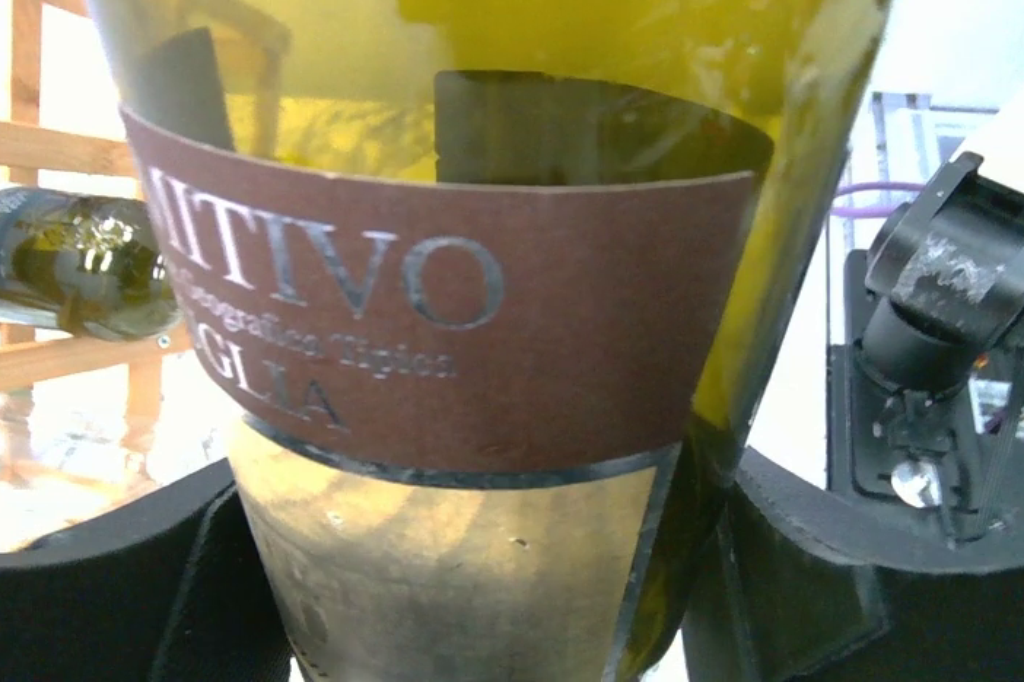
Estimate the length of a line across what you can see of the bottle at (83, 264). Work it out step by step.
Actual size ≈ 7.1 cm
Edge pixels: (74, 335), (92, 195)
Apparent size = sqrt((92 - 74)^2 + (335 - 195)^2) = 141 px
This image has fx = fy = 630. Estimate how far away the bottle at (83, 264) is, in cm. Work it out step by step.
Depth = focal length * actual size / apparent size = 630 * 7.1 / 141 = 31.7 cm
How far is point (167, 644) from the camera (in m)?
0.072
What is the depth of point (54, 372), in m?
0.315
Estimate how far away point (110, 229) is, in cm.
30.6
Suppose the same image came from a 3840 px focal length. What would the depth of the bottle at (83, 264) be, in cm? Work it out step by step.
Depth = focal length * actual size / apparent size = 3840 * 7.1 / 141 = 193.4 cm
